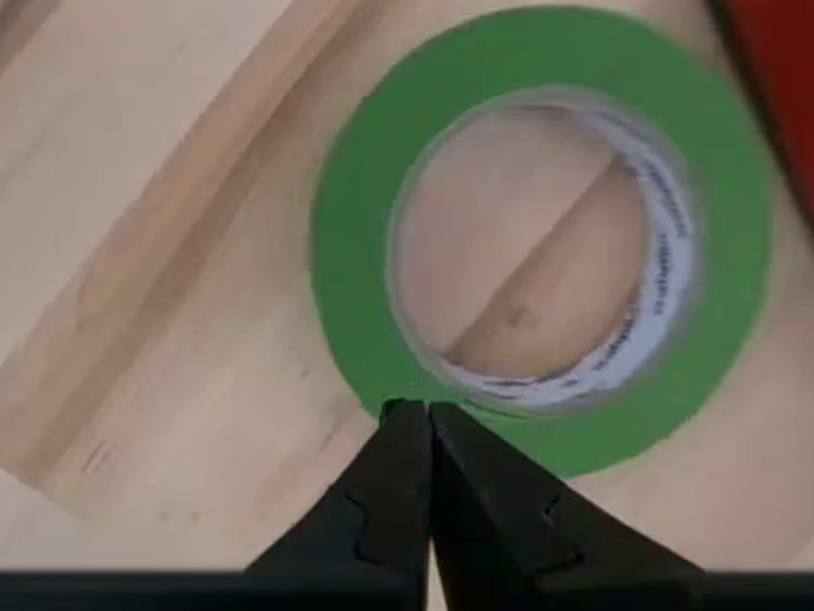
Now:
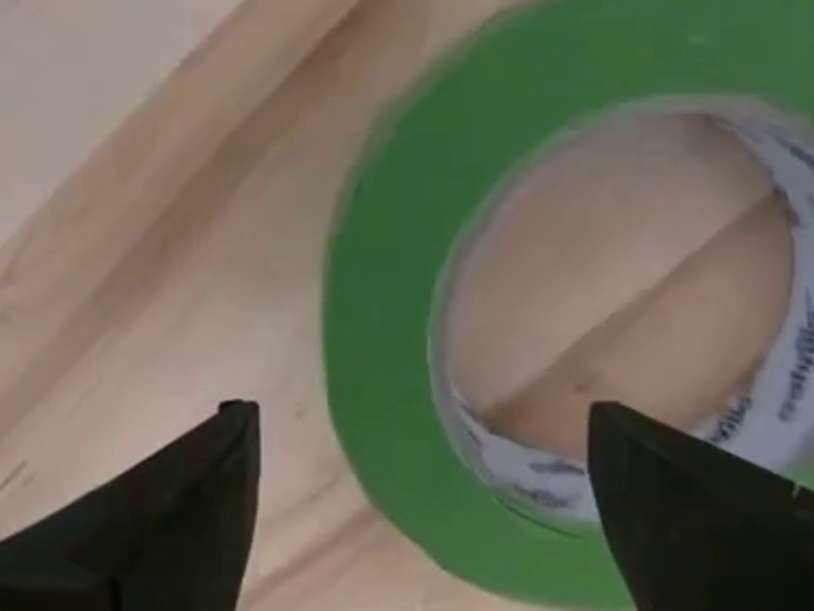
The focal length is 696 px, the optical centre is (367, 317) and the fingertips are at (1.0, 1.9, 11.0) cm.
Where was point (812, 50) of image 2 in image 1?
[595, 51]
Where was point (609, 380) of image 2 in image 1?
[533, 312]
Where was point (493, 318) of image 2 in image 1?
[438, 276]
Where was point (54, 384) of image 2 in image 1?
[120, 375]
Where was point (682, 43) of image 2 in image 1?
[514, 57]
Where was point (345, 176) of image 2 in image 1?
[313, 189]
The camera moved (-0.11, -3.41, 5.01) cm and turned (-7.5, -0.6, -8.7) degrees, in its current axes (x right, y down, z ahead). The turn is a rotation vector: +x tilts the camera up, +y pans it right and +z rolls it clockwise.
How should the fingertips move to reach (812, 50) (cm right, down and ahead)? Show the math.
In image 1: (595, 51)
Lens distortion: small
Corrected for the turn = (595, 51) rotated by (7.5, 0.6, 8.7) degrees = (664, -19)
Parallax in x = 664 - 812 = -148 px
Pixels from centre = 664 - 367 = 297 px
Depth = (focal length * move right - pixels from centre * move ahead) / parallax = (696 * (-0.11) - 297 * 5.01) / (-148) = (-76.56 - 1487.97) / (-148) = -1564.53 / (-148) = 10.6 cm
Right of the camera = (x - centre x) * depth / focal length = (812 - 367) * 10.6 / 696 = 6.8 cm
Down from the camera = (y - centre y) * depth / focal length = (50 - 317) * 10.6 / 696 = -4.1 cm
Offset = (right, down, depth) - fingertips = (6.8, -4.1, 10.6) - (1.0, 1.9, 11.0) = (5.8, -6.0, -0.4) cm
Would closing now pinch that exact spot? no
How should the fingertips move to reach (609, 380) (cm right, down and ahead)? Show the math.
In image 1: (533, 312)
Lens distortion: small
Corrected for the turn = (533, 312) rotated by (7.5, 0.6, 8.7) degrees = (548, 247)
Parallax in y = 247 - 380 = -133 px
Pixels from centre = 247 - 317 = -70 px
Depth = (focal length * move down - pixels from centre * move ahead) / parallax = (696 * (-3.41) - (-70) * 5.01) / (-133) = (-2373.36 - (-350.7)) / (-133) = -2022.66 / (-133) = 15.2 cm
Right of the camera = (x - centre x) * depth / focal length = (609 - 367) * 15.2 / 696 = 5.3 cm
Down from the camera = (y - centre y) * depth / focal length = (380 - 317) * 15.2 / 696 = 1.4 cm
Offset = (right, down, depth) - fingertips = (5.3, 1.4, 15.2) - (1.0, 1.9, 11.0) = (4.3, -0.5, 4.2) cm
Would closing now pinch that exact spot? no
